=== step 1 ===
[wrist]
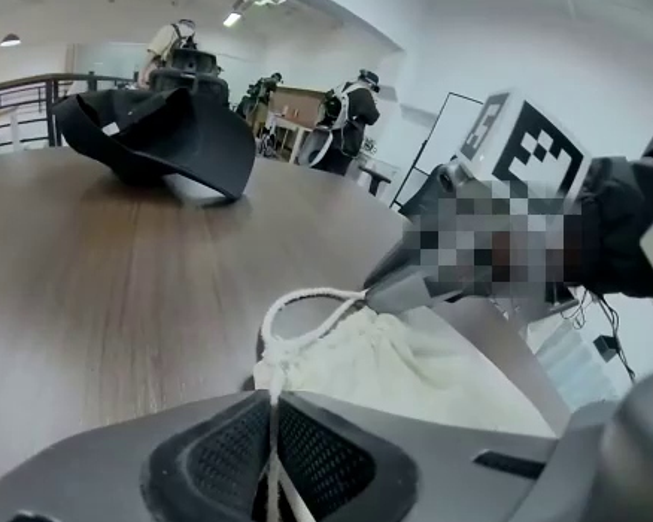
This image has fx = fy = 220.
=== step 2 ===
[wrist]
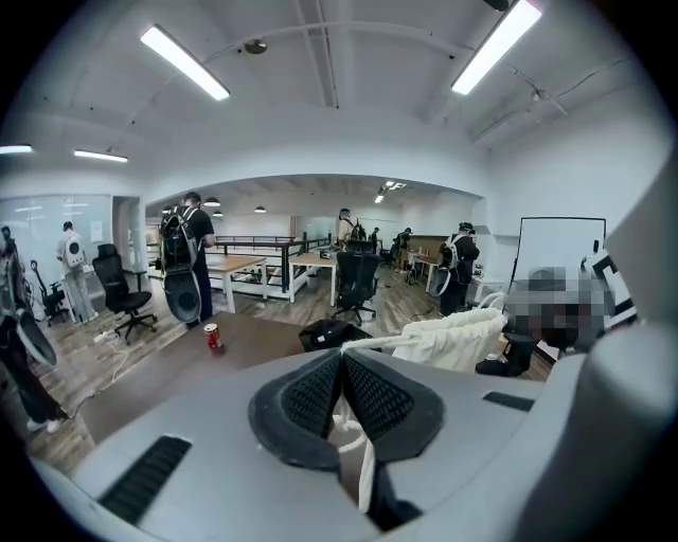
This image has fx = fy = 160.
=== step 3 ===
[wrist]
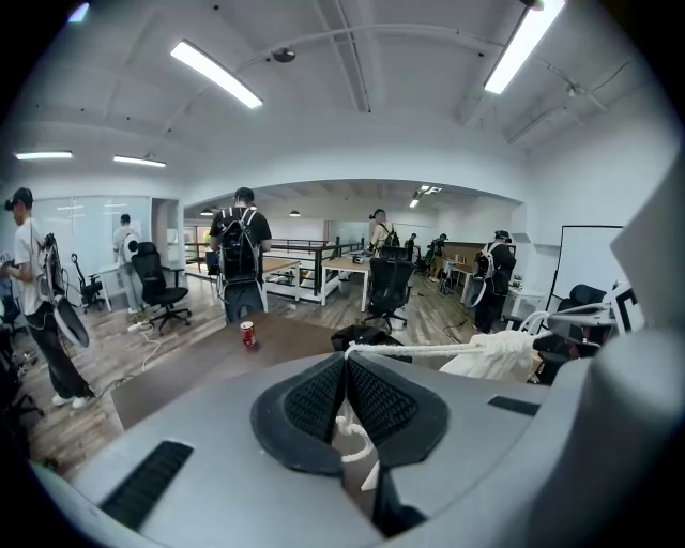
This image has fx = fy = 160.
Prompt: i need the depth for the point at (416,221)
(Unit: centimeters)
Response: I'd say 519.3 cm.

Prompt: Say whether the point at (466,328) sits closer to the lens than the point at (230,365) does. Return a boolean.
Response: false

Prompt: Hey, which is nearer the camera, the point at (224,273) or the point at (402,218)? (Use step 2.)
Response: The point at (224,273), I think.

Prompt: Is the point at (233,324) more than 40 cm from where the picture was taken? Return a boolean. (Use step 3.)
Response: true

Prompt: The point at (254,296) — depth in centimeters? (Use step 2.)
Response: Close to 266.8 cm.

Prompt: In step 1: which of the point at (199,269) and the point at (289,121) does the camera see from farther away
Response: The farther one is the point at (289,121).

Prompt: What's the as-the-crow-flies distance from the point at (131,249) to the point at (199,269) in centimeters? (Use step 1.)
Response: Just about 6.2 cm.

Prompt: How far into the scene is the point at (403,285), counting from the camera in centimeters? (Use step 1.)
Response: Maybe 17.7 cm.

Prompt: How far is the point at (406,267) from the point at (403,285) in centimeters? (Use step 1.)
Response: 1.8 cm or so.

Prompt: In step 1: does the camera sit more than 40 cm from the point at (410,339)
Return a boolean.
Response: false

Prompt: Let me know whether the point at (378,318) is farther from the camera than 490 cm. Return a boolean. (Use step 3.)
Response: false

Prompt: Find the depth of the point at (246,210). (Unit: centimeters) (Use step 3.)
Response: Maybe 117.2 cm.

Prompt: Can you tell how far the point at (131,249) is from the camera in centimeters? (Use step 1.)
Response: Close to 13.8 cm.

